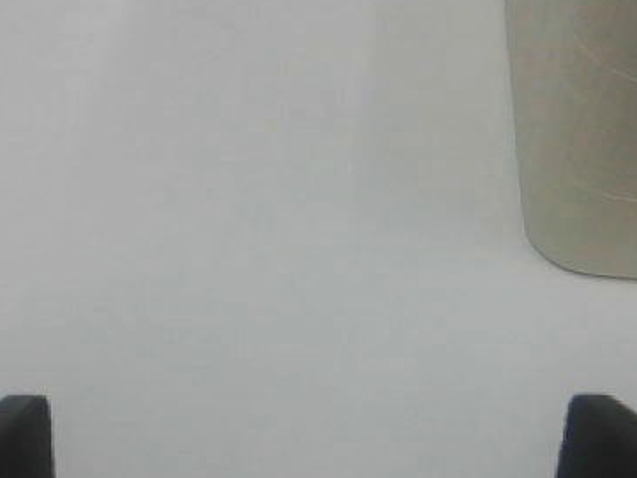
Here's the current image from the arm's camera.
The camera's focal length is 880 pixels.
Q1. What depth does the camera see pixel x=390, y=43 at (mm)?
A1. around 564 mm

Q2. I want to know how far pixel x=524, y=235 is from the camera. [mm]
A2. around 464 mm

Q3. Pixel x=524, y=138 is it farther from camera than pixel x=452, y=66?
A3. no

